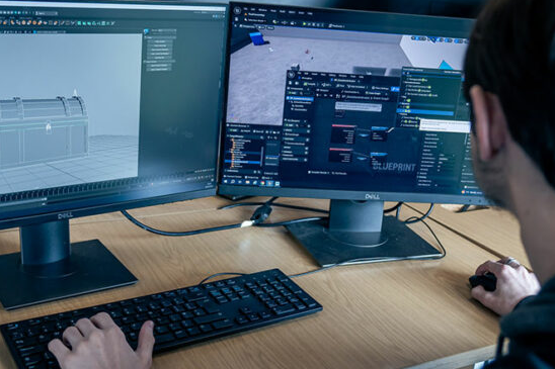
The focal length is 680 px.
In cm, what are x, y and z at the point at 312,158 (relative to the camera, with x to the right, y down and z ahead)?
(7, -5, 138)

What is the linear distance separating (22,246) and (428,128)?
83 centimetres

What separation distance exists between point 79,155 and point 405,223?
0.79 metres

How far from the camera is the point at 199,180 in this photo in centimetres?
134

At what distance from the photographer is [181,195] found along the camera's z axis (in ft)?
4.34

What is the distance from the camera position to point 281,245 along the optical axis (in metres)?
1.45

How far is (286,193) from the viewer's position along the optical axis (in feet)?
4.58

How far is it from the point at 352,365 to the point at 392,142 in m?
0.52

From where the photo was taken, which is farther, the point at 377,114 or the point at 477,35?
the point at 377,114

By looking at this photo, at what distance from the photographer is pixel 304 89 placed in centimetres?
133

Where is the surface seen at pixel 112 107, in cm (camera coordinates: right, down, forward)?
(-29, -13, 118)

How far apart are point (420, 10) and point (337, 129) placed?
607mm

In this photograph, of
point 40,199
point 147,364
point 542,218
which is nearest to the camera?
point 542,218

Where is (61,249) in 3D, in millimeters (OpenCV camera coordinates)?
(-404, 121, 1272)

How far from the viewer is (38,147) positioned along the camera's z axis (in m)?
1.12

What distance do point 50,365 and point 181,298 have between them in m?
0.26

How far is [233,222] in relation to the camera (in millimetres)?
1533

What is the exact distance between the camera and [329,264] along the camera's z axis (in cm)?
136

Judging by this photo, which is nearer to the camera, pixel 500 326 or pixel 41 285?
pixel 500 326

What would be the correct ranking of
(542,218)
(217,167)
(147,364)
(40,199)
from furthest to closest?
(217,167), (40,199), (147,364), (542,218)

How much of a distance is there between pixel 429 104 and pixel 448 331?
1.55 ft

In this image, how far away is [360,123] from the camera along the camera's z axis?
1367 mm
